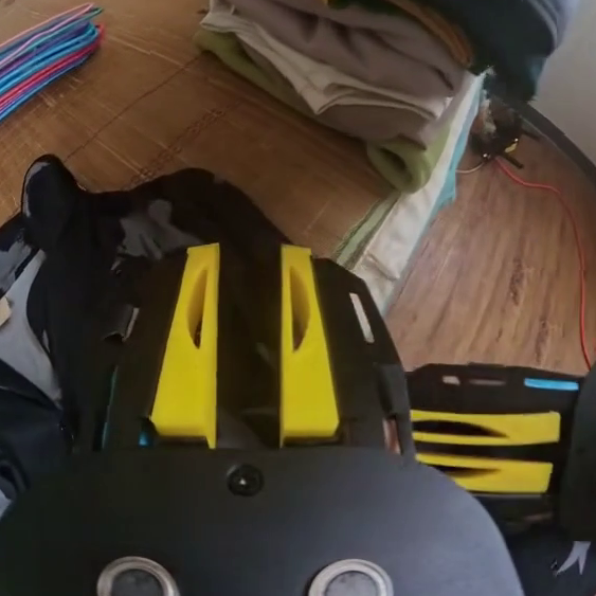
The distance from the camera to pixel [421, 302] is 0.898 metres.
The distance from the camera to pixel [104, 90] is 0.262 metres.
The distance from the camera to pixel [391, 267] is 0.254 metres.
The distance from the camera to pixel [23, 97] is 0.238 metres.
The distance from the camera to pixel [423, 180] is 0.254 metres.
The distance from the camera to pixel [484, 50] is 0.129 metres.
